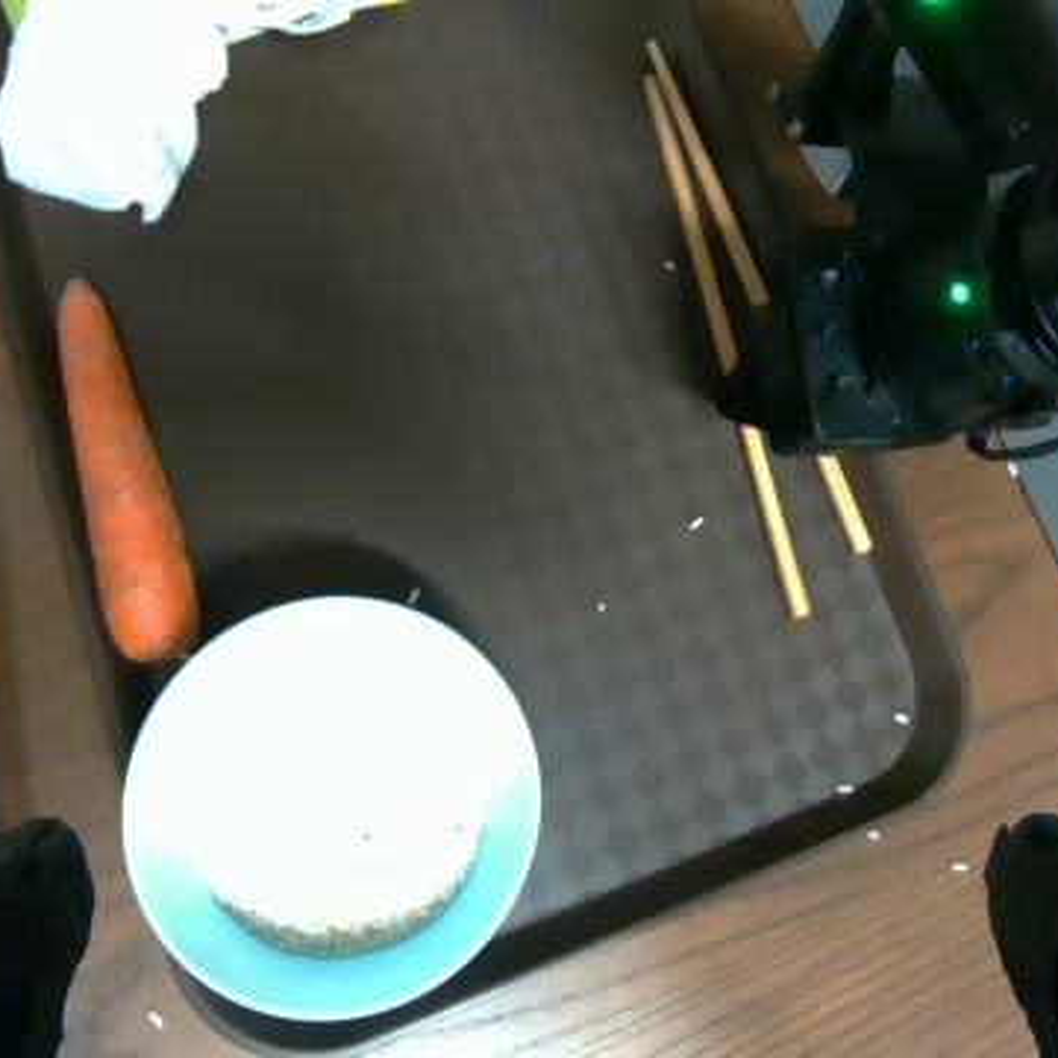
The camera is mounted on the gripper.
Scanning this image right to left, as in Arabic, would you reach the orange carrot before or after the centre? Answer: after
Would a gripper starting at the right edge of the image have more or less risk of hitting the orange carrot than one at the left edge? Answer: less
